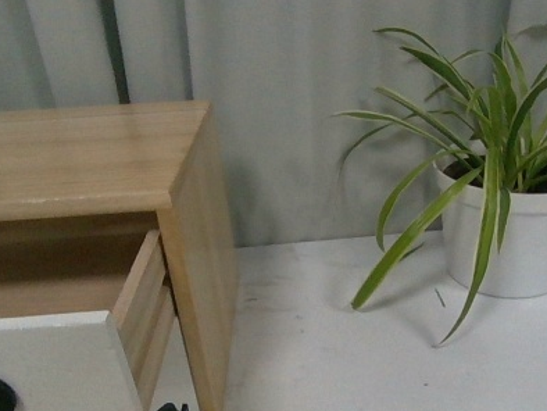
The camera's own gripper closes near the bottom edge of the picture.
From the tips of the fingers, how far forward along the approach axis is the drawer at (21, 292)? Roughly 26.4 cm.
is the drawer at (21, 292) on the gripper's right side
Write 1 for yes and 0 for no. 0
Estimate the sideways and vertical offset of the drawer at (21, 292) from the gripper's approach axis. Left 24.0 cm; down 13.7 cm.
